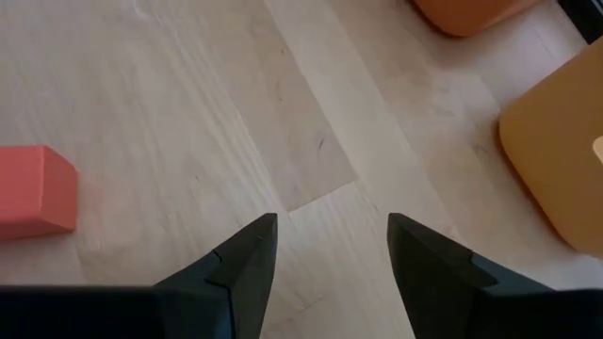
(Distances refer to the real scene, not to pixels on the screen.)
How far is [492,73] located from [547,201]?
0.11 m

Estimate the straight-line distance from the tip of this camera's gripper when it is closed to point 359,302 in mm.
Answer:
72

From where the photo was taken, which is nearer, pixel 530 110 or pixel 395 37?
pixel 530 110

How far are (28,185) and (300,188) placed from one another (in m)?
0.11

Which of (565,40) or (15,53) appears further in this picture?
(565,40)

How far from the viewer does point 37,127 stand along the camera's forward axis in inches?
5.54

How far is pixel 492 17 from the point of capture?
21.1cm

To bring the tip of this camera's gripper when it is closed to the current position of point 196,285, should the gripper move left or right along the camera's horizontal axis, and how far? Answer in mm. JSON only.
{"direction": "left", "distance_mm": 31}

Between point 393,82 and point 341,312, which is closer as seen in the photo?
point 341,312

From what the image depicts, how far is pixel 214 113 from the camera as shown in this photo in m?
0.17

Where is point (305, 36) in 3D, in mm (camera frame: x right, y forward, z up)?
(2, 201, 89)

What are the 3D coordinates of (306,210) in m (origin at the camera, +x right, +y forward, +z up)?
(0.002, 0.165, -0.021)

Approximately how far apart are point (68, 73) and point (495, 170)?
0.862 feet

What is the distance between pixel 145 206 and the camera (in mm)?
144

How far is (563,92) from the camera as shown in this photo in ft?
0.56

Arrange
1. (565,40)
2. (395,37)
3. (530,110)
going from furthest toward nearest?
(565,40), (395,37), (530,110)

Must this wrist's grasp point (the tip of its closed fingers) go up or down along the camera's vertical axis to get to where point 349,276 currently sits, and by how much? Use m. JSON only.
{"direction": "down", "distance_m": 0.037}

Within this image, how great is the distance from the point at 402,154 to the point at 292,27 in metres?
0.11

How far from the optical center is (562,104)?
170mm

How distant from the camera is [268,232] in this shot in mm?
90

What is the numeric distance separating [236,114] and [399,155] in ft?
0.34

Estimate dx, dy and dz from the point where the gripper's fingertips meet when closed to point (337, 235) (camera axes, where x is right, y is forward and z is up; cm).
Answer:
(0.8, 5.6, -1.6)

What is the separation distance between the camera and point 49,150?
0.12 meters

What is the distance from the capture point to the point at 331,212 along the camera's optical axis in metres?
0.17

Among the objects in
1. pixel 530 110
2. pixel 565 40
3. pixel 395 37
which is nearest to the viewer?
pixel 530 110

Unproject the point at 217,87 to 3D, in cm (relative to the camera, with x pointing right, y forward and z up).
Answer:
(-4.9, 17.2, 4.8)

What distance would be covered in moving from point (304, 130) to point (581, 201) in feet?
0.56
